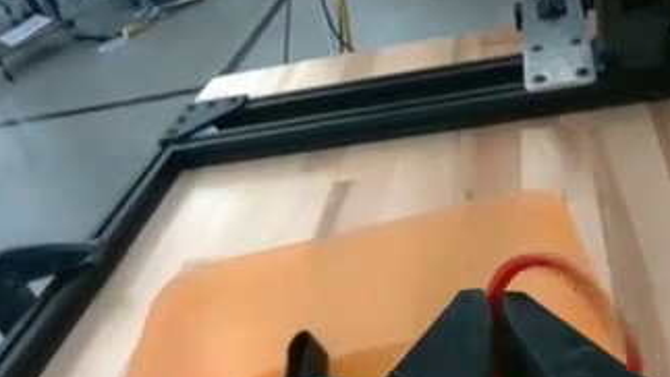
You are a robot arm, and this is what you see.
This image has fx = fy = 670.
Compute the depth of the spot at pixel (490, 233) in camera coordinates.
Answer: Its depth is about 30.8 cm.
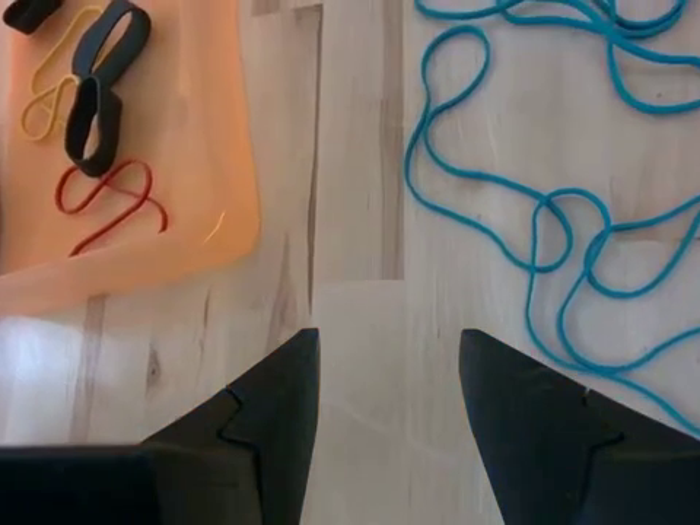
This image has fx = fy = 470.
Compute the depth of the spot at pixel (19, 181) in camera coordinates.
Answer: Its depth is about 28.9 cm.
